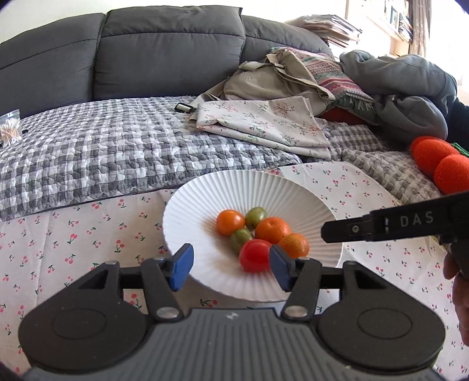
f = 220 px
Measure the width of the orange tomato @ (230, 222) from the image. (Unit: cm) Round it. 4 centimetres.
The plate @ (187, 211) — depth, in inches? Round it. 11 inches.
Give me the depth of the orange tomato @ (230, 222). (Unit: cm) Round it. 26 centimetres.
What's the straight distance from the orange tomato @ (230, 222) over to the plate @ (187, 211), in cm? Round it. 5 centimetres.
